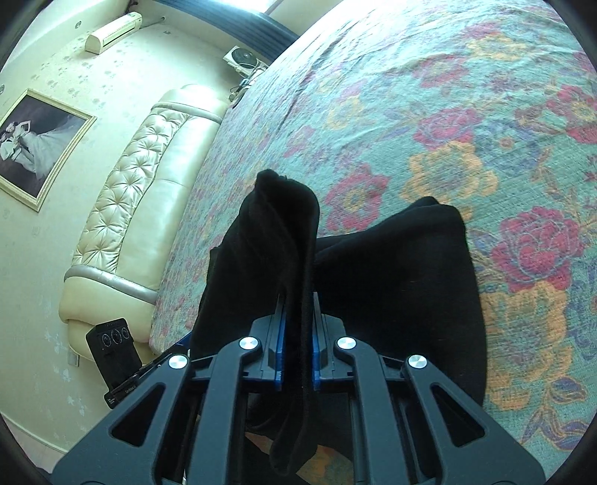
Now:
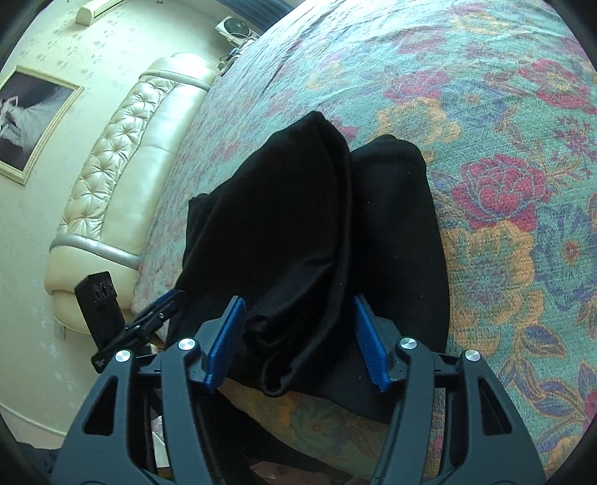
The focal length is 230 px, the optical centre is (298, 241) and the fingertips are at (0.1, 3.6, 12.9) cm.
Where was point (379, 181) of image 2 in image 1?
[421, 249]
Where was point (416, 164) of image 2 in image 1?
[457, 228]
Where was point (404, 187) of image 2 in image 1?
[445, 253]
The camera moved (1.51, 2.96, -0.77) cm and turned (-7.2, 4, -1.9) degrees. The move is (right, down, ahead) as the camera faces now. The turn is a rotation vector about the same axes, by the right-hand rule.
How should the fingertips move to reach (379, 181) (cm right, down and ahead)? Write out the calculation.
Same point in image 1: (421, 249)
Lens distortion: too large to triangulate
Depth ≈ 12.8 cm
Right of the camera ≈ 4.8 cm
Down from the camera ≈ -3.6 cm
From the fingertips = (right, down, depth) − fingertips = (4.8, -3.6, 12.8) − (0.1, 3.6, 12.9) = (4.7, -7.2, -0.1) cm
Would the fingertips close on that exact spot? no
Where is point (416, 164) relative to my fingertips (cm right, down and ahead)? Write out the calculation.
Same point in image 1: (457, 228)
Lens distortion: too large to triangulate
Depth ≈ 12.0 cm
Right of the camera ≈ 7.1 cm
Down from the camera ≈ -4.6 cm
From the fingertips = (right, down, depth) − fingertips = (7.1, -4.6, 12.0) − (0.1, 3.6, 12.9) = (7.0, -8.2, -0.9) cm
Would the fingertips close on that exact spot? no
